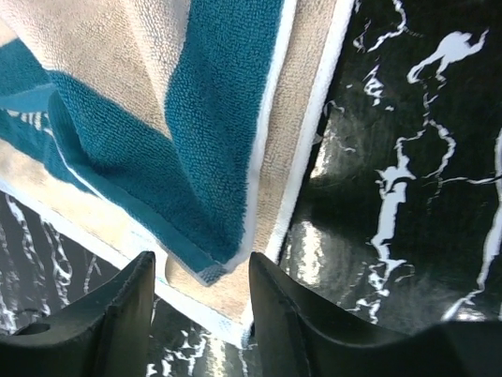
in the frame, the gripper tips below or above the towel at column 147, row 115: Below.
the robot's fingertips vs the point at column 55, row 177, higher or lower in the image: Lower.
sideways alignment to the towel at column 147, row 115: Left 0.027 m.
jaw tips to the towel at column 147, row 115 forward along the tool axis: 0.071 m.
